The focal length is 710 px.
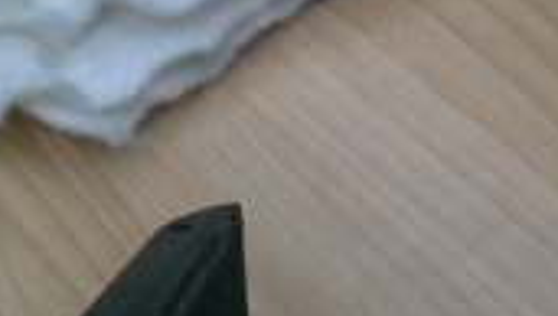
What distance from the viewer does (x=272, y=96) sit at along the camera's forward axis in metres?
0.178

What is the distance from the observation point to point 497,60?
0.185m

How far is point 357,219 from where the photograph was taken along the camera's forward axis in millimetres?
161

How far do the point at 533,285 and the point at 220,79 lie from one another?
0.295 ft

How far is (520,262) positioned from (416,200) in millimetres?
28

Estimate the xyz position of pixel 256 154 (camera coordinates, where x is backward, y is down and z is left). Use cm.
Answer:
(-17.0, -0.1, 0.5)

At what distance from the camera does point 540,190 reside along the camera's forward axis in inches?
6.51

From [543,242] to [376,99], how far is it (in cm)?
5.4

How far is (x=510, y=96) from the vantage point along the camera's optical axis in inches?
7.07

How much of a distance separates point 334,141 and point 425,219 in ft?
0.096

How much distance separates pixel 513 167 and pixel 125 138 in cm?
9.1

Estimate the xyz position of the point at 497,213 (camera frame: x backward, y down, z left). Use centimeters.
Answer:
(-16.2, 1.3, -5.2)

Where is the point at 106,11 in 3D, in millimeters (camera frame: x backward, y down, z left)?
(-169, -33, 37)

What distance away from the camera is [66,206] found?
0.162m

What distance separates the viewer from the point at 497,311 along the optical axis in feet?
0.492

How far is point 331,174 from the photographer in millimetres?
167

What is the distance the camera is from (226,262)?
9.1cm
